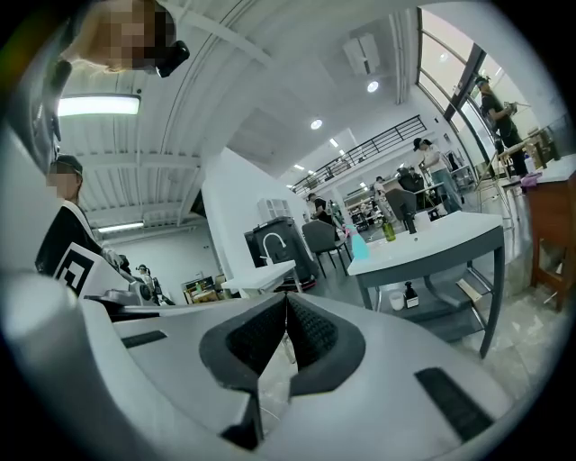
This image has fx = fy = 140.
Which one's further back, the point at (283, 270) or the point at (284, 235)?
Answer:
the point at (284, 235)
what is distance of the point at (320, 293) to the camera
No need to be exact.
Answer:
1.4 metres
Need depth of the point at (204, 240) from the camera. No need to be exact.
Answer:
4.1 metres
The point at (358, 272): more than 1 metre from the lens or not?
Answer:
no
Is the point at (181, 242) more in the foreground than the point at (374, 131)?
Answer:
yes
